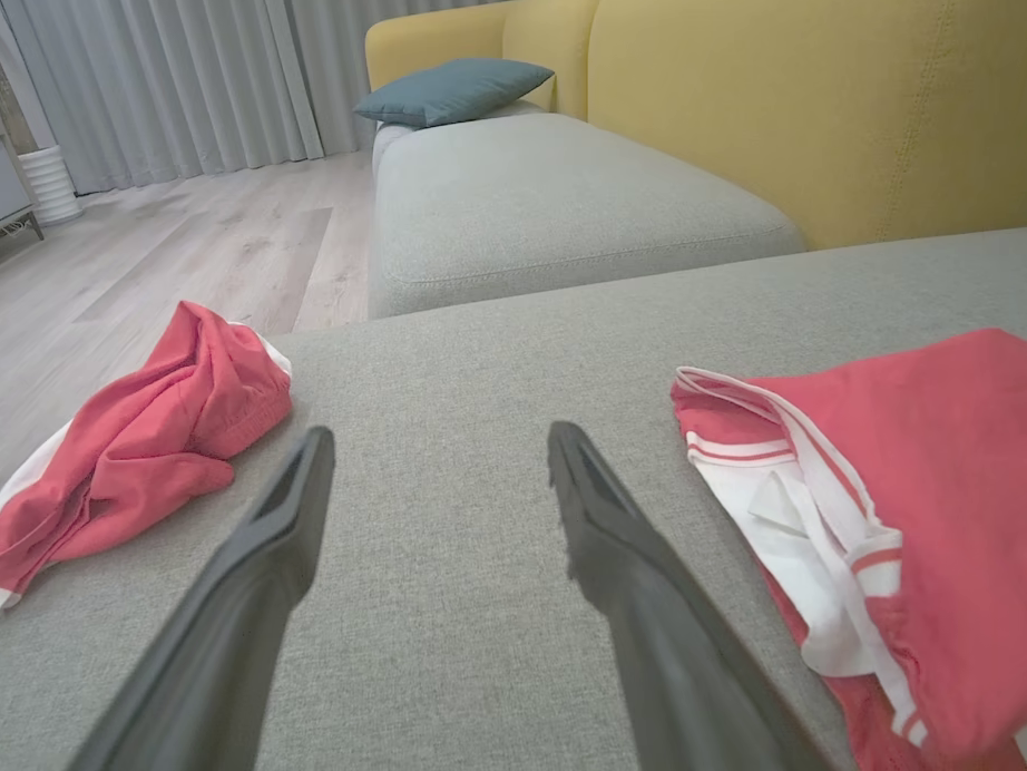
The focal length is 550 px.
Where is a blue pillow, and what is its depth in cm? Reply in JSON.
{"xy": [446, 95], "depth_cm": 159.6}
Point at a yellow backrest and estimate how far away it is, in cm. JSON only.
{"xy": [907, 98], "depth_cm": 56.2}
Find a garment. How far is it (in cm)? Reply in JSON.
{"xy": [154, 435], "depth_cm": 28.9}
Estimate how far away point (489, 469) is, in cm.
30.0
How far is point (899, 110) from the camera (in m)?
0.57
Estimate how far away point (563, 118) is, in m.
1.45
